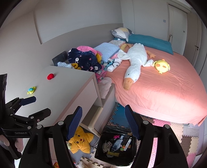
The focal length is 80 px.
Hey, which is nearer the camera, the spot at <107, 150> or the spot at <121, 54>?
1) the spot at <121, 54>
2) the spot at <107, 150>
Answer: 2
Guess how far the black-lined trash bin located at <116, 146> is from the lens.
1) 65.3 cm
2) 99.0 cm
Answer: 1
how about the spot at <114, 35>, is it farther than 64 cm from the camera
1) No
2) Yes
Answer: 2
